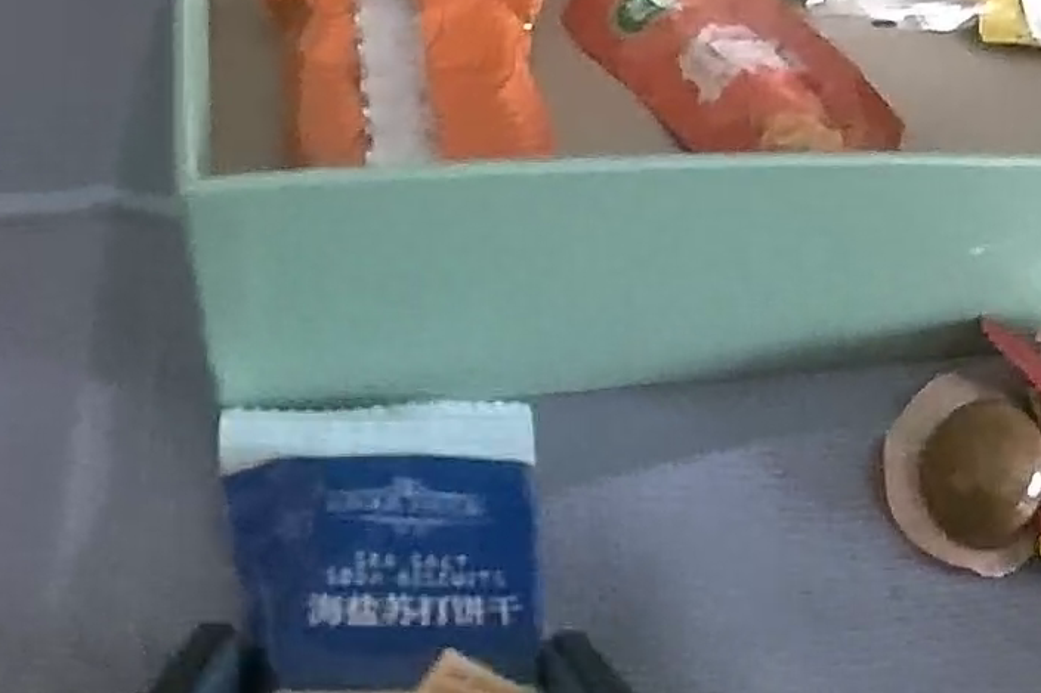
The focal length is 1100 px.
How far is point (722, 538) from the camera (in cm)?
18.7
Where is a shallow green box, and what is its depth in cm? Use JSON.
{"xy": [592, 287], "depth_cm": 18.3}
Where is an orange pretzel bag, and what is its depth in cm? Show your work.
Position in the image: (402, 53)
Edges: (285, 60), (530, 49)
Span in pixels = √((530 − 285)² + (60 − 49)²) = 245 px
True span ≈ 5.4 cm
Depth = focal length × true span / span in pixels = 1100 × 5.4 / 245 = 24.2 cm
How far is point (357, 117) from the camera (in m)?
0.215
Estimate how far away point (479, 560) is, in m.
0.156
